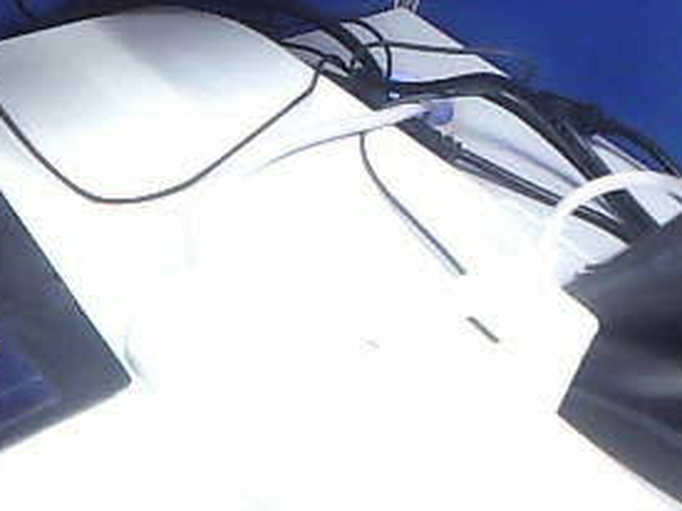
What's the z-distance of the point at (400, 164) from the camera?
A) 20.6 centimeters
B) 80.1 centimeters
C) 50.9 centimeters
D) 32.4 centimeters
C) 50.9 centimeters
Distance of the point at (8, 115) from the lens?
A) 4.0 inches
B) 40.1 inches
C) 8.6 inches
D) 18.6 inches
D) 18.6 inches
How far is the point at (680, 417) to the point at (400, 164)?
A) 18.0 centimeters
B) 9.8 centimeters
A) 18.0 centimeters
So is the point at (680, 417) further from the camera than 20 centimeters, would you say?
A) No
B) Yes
B) Yes
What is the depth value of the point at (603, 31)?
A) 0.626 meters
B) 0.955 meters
A) 0.626 meters
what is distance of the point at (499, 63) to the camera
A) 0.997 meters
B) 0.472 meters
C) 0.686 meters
C) 0.686 meters
